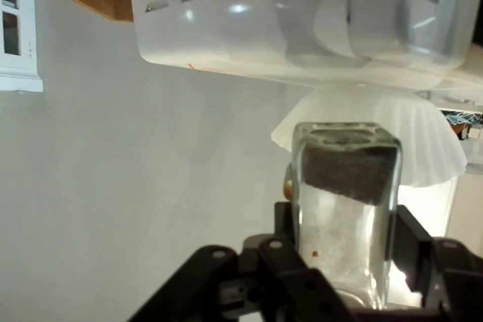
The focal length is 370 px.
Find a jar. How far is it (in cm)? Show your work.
Location: (349, 213)
Edges: (291, 206), (393, 217)
Apparent size = sqrt((393 - 291)**2 + (217 - 206)**2) = 103 px
Physical size ~ 4.0 cm
Depth = focal length * physical size / apparent size = 370 * 4.0 / 103 = 14.4 cm
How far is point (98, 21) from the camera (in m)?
1.794
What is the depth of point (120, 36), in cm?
179.7
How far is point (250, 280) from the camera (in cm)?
11.7
